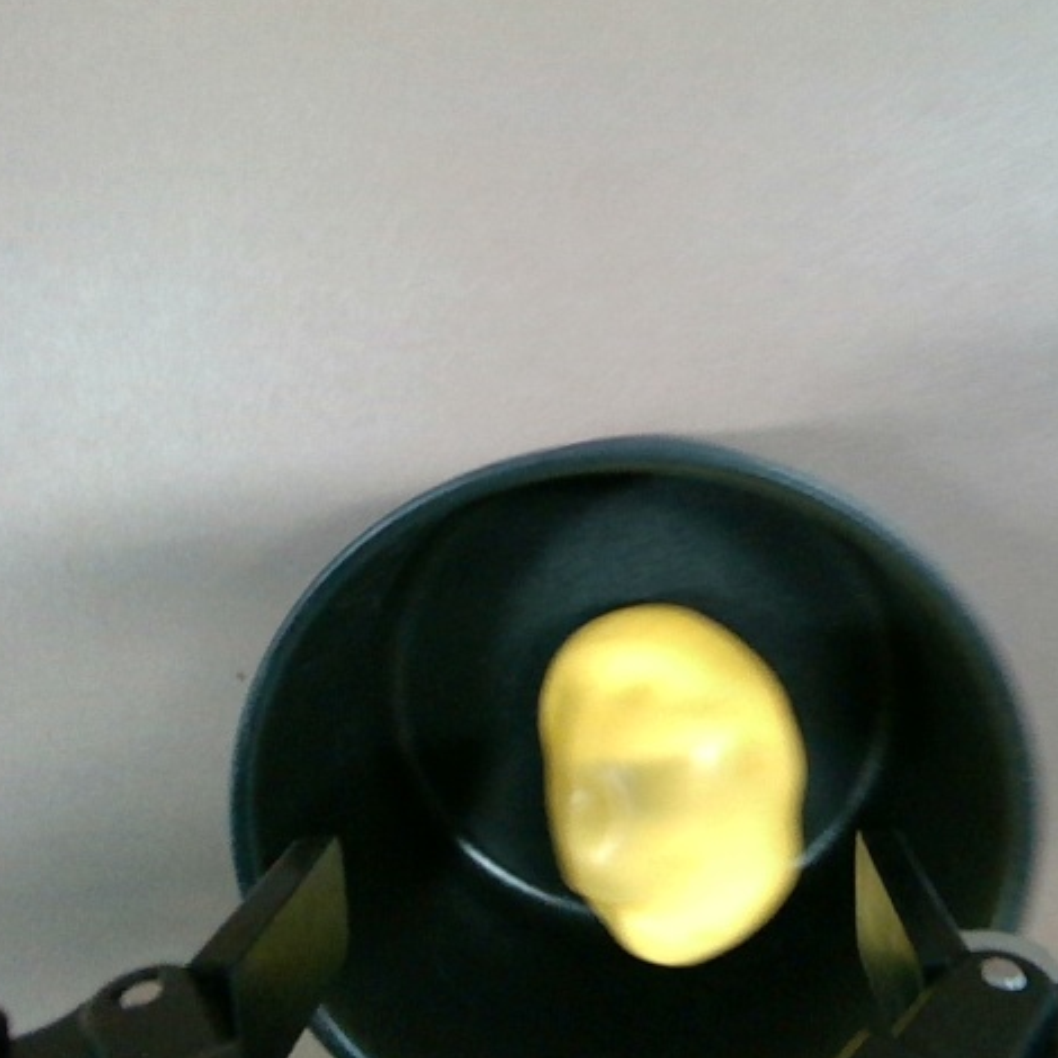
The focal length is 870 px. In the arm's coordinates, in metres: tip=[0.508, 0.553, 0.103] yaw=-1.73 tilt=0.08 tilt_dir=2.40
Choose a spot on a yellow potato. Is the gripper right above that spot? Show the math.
Yellow potato: pixel (671, 775)
Spot straight below the gripper: (619, 744)
Gap right in the image ≈ 0.012 m
Gap up in the image ≈ -0.007 m
Image right, in the arm's axes = (cos(yaw), sin(yaw)) = (cos(-1.73), sin(-1.73)) = (-0.159, -0.987)
Image up, in the arm's axes = (-sin(yaw), cos(yaw)) = (0.987, -0.159)
Move = gap right × image right + gap up × image up = 0.012 × (-0.159, -0.987) + (-0.007) × (0.987, -0.159) = (-0.009, -0.011) m
Goal = tip + move = (0.508, 0.553) + (-0.009, -0.011) = (0.499, 0.542) m
Length of the move = √((-0.009)² + (-0.011)²) = 0.014 m
Lined up (within 0.02 m)? 0.014 < 0.02, so yes
